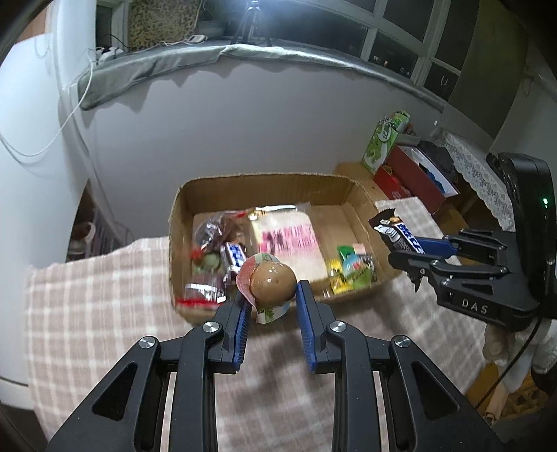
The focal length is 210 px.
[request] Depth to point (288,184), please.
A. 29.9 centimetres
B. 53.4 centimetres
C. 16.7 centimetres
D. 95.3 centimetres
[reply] A.
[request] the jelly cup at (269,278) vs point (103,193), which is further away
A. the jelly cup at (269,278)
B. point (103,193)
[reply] B.
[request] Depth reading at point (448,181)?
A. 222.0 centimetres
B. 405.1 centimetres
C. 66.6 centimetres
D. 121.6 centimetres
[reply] C.
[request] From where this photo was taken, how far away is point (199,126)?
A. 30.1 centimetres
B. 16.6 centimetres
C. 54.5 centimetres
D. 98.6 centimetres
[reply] C.
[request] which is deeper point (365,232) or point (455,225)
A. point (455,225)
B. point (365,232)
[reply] A.
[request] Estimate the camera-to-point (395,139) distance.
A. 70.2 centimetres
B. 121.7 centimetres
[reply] A.
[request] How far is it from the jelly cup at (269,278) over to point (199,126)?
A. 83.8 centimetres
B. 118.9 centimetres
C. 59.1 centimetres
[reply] C.
